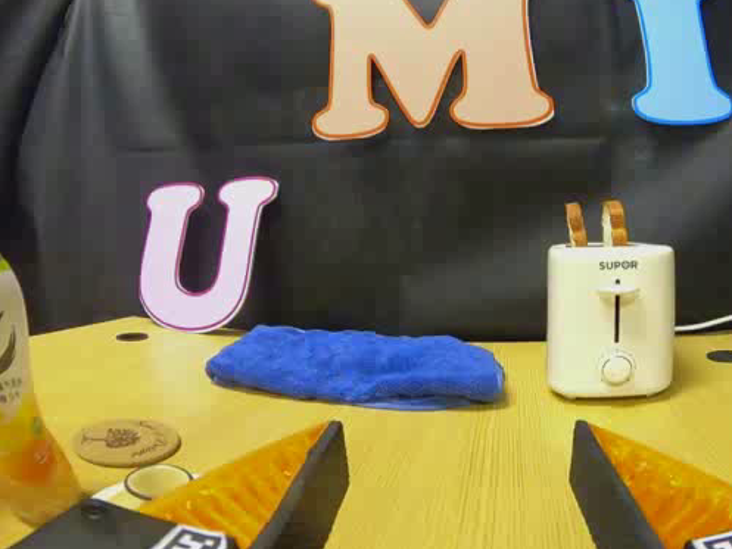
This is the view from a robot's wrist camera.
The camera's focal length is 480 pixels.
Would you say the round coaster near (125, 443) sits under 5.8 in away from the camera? no
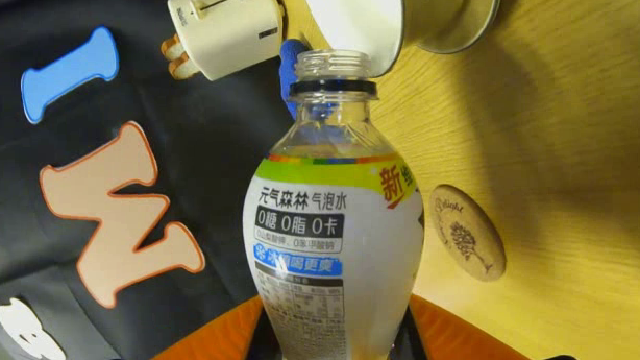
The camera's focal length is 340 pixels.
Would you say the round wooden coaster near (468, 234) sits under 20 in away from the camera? yes
